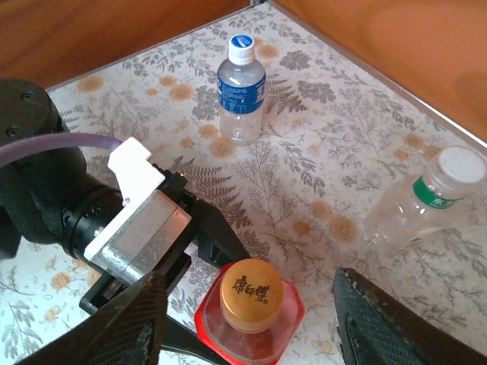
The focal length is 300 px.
Operator: Lateral shift needed to align the end effector with the blue label at (241, 91)?
Robot: I'd say 0.3 inches left.
Operator: Say how far the tool tip is from the white cap at (461, 166).
Robot: approx 9.3 inches
Operator: Are the gripper and the orange cap at (252, 293) aligned to within 2 inches? Answer yes or no.
Robot: Yes
Operator: I'm the arm. In my wrist camera, how far is the blue label at (241, 91) above or below where I'm pointing?
Robot: 0.4 inches up in the tool frame.
Operator: Along the gripper's pointing direction, would the orange cap at (252, 293) lie beyond a 2 inches advance? Answer yes or no.
Robot: No
